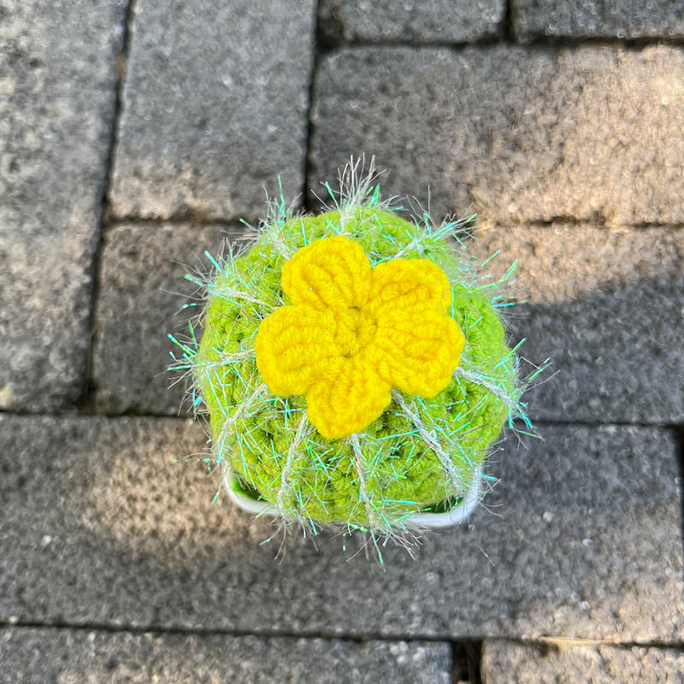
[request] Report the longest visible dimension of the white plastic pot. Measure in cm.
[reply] 9.9cm.
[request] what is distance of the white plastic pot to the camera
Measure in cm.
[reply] 39.6cm.
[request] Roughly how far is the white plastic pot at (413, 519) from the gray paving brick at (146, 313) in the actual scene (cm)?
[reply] 17.3cm.
